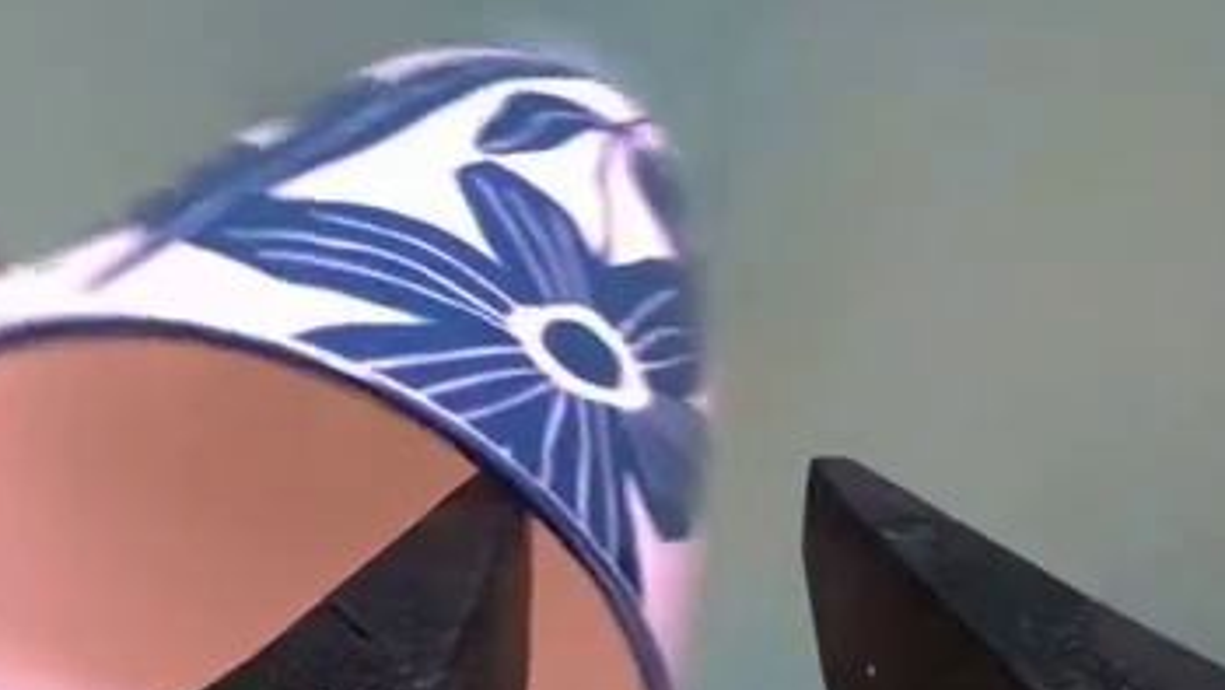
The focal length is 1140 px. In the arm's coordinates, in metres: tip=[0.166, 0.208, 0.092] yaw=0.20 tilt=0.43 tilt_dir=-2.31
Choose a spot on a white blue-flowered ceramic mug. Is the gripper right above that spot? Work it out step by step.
White blue-flowered ceramic mug: pixel (365, 257)
Going straight down, the gripper lands at: (868, 110)
Offset right in the picture: about -0.045 m
Offset up in the picture: about 0.011 m (as if seen from straight overhead; perspective puts the point's pixel below the landing spot)
Picture right, in the arm's axes = (cos(yaw), sin(yaw)) = (cos(0.20), sin(0.20)) = (0.980, 0.199)
Picture up, in the arm's axes = (-sin(yaw), cos(yaw)) = (-0.199, 0.980)
Move = offset right * picture right + offset up * picture up = -0.045 * (0.980, 0.199) + 0.011 * (-0.199, 0.980) = (-0.046, 0.002) m
Target = tip + move = (0.166, 0.208) + (-0.046, 0.002) = (0.120, 0.210) m
Distance to move = sqrt((-0.046)^2 + 0.002^2) = 0.046 m
Lined up (within 0.02 m)? 0.046 >= 0.02, so no
